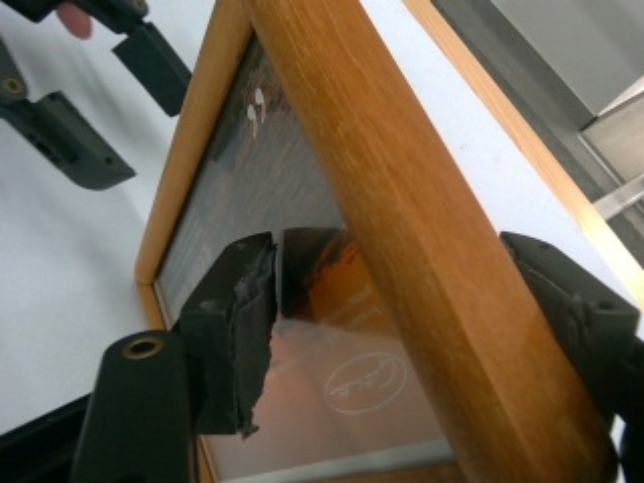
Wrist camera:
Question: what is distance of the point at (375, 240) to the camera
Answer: approx. 67mm

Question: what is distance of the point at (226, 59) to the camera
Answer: approx. 98mm

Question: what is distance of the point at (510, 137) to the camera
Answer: approx. 372mm

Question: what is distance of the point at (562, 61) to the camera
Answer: approx. 1461mm

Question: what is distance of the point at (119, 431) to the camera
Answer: approx. 53mm

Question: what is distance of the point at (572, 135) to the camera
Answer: approx. 1491mm

